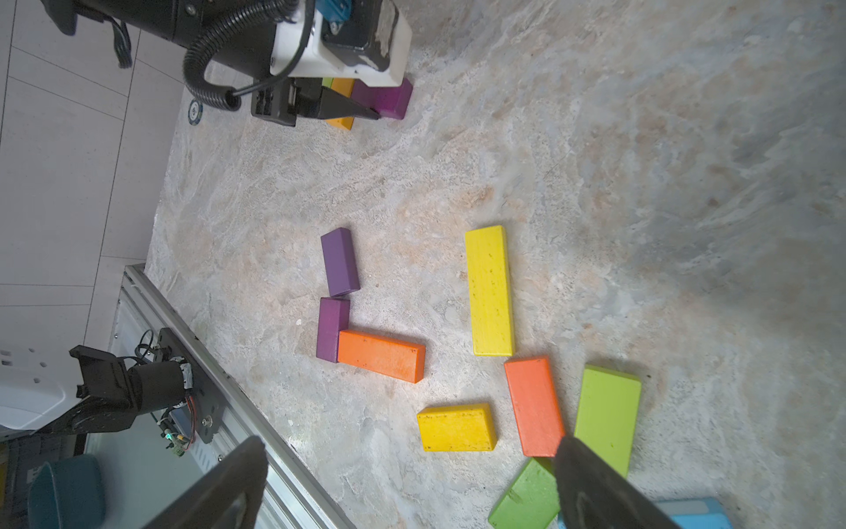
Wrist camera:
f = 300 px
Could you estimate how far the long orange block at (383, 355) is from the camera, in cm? 27.2 centimeters
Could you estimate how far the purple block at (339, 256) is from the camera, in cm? 30.2 centimeters
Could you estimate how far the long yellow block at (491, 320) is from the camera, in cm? 22.4 centimeters
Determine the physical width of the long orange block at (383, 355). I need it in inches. 1.2 inches
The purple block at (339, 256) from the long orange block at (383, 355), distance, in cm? 10.4 centimeters
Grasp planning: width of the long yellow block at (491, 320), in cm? 2.9 centimeters
